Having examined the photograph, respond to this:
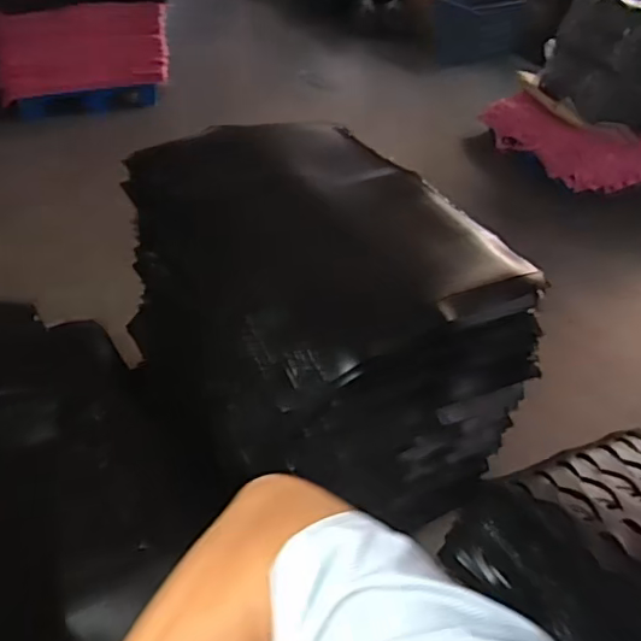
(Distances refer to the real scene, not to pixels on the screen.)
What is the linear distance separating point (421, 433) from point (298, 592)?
3.621 feet

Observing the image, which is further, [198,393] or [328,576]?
[198,393]

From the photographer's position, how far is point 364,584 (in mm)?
295

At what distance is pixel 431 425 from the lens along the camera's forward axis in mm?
1395

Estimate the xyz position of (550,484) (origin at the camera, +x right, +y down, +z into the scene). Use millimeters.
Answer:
(551, 394, 1606)

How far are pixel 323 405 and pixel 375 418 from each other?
0.379 ft

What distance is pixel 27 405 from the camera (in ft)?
5.05

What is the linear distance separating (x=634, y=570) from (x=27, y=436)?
4.349ft

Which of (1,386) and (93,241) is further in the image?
(93,241)

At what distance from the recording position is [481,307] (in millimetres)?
1363

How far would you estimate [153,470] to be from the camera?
158.3cm

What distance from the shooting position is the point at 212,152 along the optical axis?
1639 millimetres

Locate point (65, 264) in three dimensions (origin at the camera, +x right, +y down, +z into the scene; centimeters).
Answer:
(-86.5, -19.1, 229.3)

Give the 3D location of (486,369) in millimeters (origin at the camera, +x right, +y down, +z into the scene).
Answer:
(350, 103, 1414)

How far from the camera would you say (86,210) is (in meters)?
2.40

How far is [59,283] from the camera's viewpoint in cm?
227.4

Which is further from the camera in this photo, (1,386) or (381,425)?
(1,386)

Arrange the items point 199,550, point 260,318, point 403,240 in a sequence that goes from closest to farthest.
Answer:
point 199,550, point 260,318, point 403,240

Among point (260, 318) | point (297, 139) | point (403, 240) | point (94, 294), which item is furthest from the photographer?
point (94, 294)

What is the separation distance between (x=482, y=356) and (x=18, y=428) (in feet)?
3.34

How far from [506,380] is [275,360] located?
56.5 centimetres

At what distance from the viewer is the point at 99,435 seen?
152.3 centimetres

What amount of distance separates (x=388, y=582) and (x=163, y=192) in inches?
61.50
